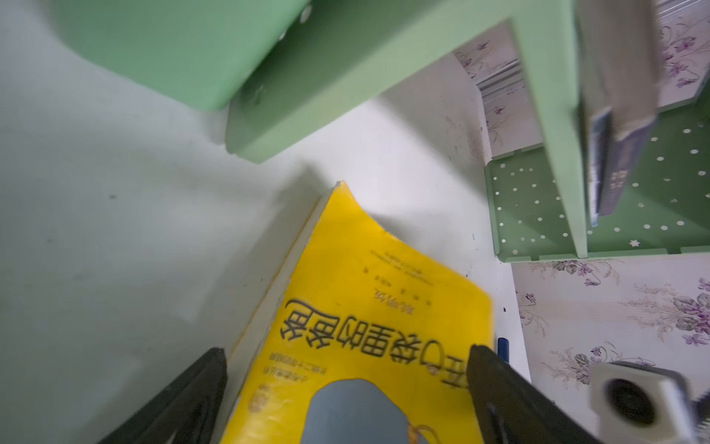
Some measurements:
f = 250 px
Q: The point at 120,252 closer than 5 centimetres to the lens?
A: No.
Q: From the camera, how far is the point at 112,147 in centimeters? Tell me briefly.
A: Measured from the camera, the point at 112,147 is 8.9 centimetres away.
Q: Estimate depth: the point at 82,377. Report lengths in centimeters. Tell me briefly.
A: Looking through the camera, the point at 82,377 is about 7.7 centimetres away.
